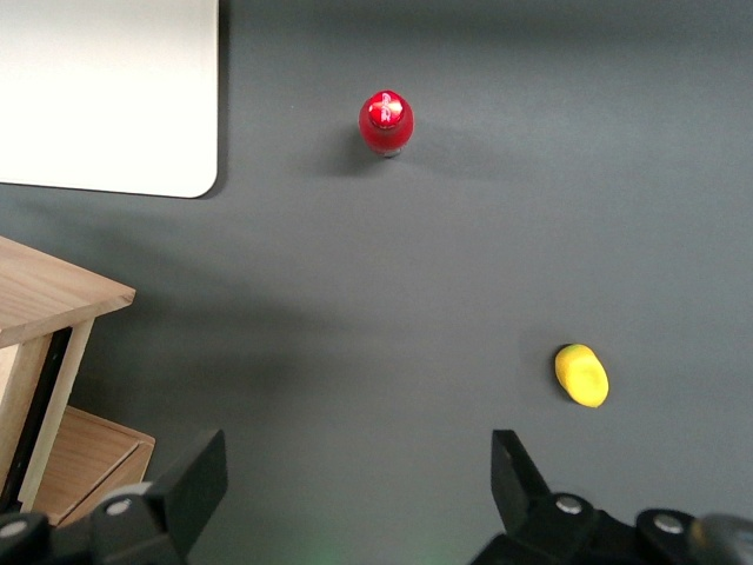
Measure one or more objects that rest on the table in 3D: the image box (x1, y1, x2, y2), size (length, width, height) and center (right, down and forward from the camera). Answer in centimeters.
- red bottle: [359, 91, 414, 158]; [4.4, 4.0, 18.6]; [0.8, -14.7, 44.8] cm
- yellow lemon: [555, 344, 608, 407]; [7.0, 5.1, 5.2]; [25.2, 11.3, 56.5] cm

